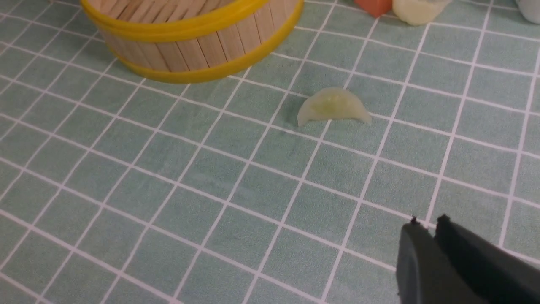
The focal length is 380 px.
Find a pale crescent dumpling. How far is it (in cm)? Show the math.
Pixel: (334, 104)
Edges: (301, 107), (363, 105)
Span in pixels = √((363 − 301)² + (107 − 105)²) = 62 px
Physical span ≈ 5.2 cm
Depth = focal length × physical span / span in pixels = 380 × 5.2 / 62 = 31.9 cm
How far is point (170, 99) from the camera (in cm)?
37.3
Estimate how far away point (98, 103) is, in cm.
38.4
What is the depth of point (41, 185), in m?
0.34
